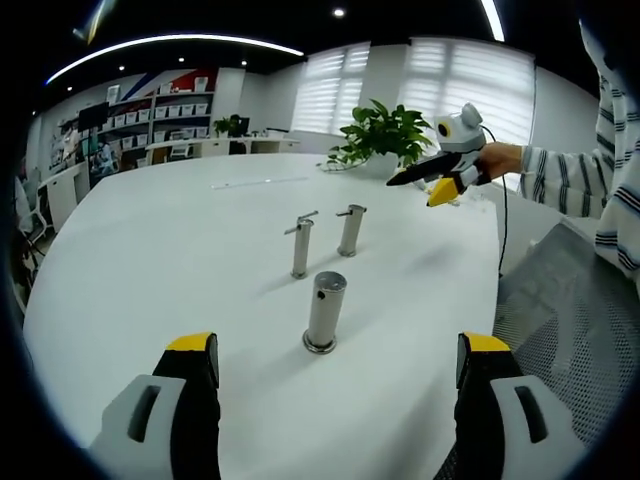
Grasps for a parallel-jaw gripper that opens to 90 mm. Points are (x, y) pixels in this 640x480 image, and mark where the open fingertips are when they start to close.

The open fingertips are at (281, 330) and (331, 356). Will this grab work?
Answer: No

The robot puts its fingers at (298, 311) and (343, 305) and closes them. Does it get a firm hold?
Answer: Yes

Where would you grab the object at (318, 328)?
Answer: [[306, 292], [343, 337]]

